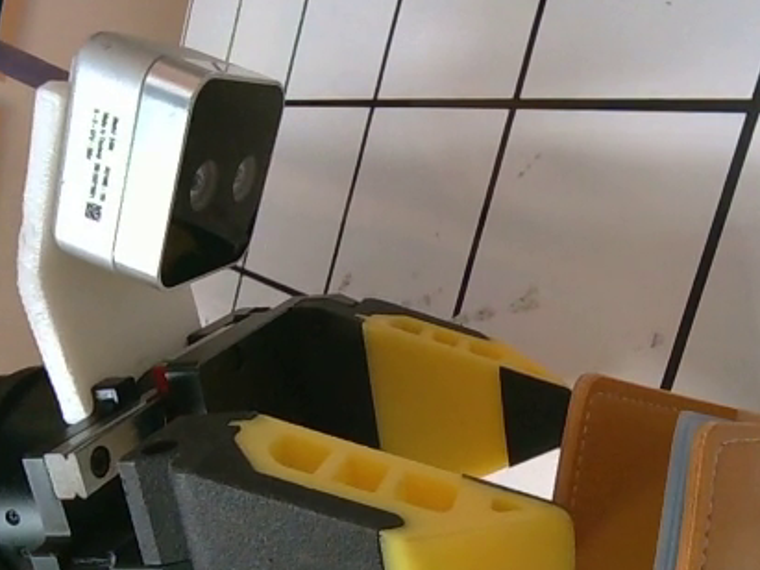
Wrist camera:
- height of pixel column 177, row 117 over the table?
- ~144 mm
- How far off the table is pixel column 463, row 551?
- ~105 mm
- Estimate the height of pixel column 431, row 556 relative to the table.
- ~111 mm
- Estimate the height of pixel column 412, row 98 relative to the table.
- ~0 mm
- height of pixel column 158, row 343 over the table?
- ~127 mm
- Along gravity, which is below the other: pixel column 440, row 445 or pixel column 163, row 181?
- pixel column 440, row 445
